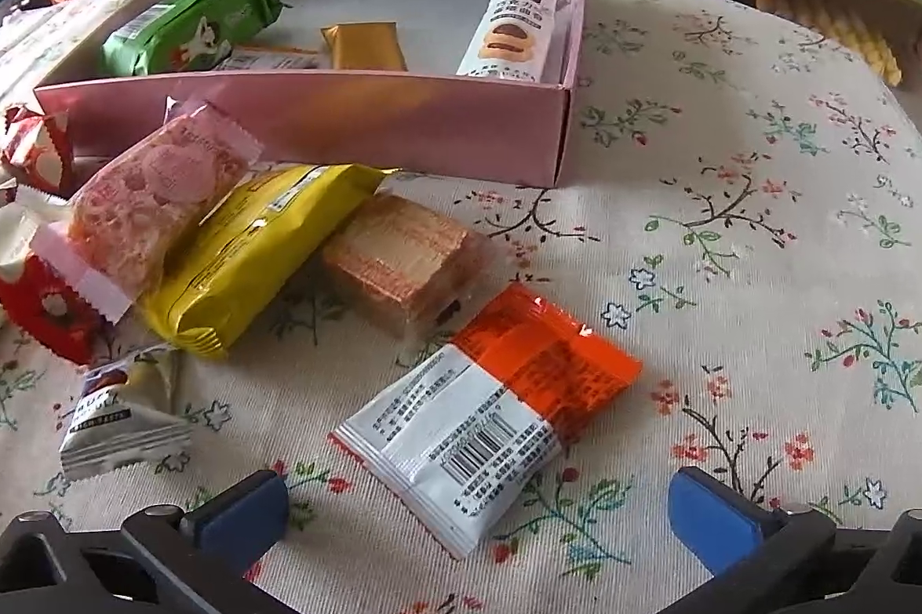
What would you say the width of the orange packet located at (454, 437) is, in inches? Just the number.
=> 1.7
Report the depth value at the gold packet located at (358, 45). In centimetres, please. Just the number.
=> 25.4
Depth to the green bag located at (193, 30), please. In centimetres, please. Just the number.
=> 23.7
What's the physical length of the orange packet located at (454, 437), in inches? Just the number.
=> 2.8
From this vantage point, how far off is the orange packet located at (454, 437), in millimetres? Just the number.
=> 148
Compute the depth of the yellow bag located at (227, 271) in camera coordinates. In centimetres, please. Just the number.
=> 15.4
